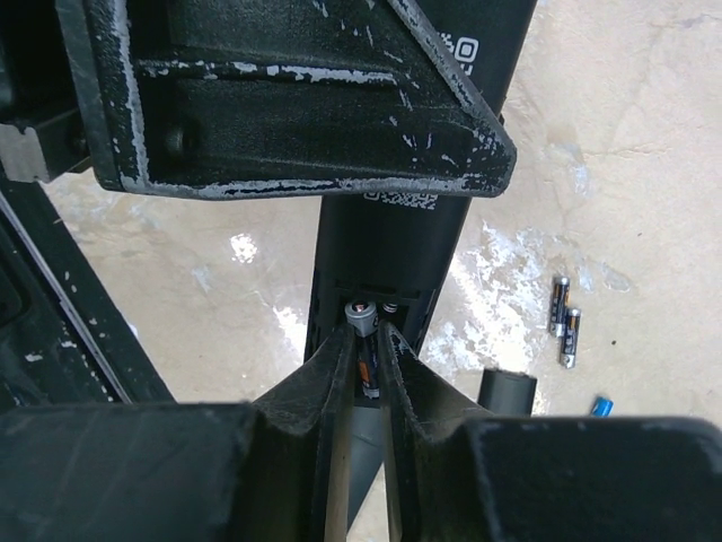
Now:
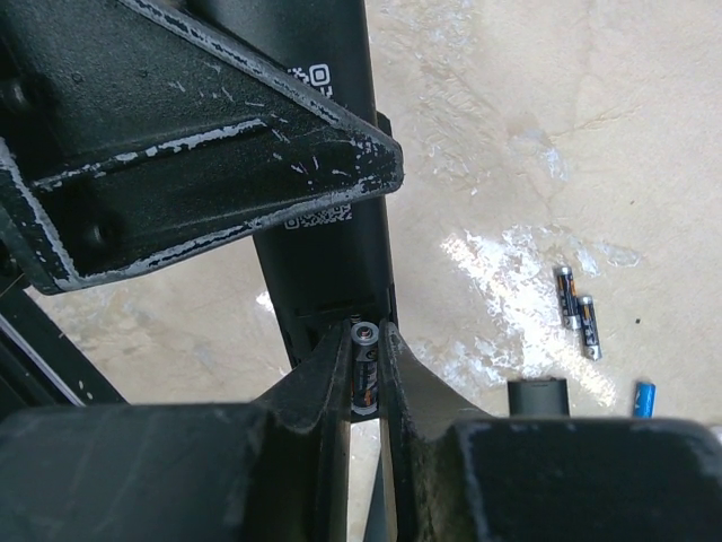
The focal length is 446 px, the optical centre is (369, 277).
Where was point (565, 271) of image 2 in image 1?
[564, 281]
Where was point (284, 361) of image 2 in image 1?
[282, 302]
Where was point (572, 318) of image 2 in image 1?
[558, 326]
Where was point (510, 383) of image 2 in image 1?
[486, 371]
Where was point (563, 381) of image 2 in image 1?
[534, 380]
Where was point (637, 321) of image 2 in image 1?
[613, 342]
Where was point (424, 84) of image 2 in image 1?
hidden
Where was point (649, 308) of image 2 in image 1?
[626, 334]
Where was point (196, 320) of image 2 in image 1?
[202, 240]
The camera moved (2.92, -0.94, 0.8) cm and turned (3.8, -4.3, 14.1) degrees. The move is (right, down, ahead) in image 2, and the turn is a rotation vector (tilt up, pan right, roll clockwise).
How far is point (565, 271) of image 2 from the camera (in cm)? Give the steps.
Same point in image 1: (564, 281)
Lens distortion: small
With the camera's turn undone = (564, 281) rotated by (-3.8, 4.3, -14.1) degrees = (603, 257)
Disparity in x = 603 − 565 = 38 px
Pixels from centre = 603 − 369 = 234 px
Depth = (focal length × move right − pixels from centre × move ahead) / disparity = (446 × 2.92 − 234 × 0.8) / 38 = (1302.32 − 187.2) / 38 = 1115.12 / 38 = 29.3 cm
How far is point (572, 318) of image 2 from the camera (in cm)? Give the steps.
Same point in image 1: (558, 326)
Lens distortion: small
With the camera's turn undone = (558, 326) rotated by (-3.8, 4.3, -14.1) degrees = (610, 304)
Disparity in x = 610 − 572 = 38 px
Pixels from centre = 610 − 369 = 241 px
Depth = (focal length × move right − pixels from centre × move ahead) / disparity = (446 × 2.92 − 241 × 0.8) / 38 = (1302.32 − 192.8) / 38 = 1109.52 / 38 = 29.2 cm
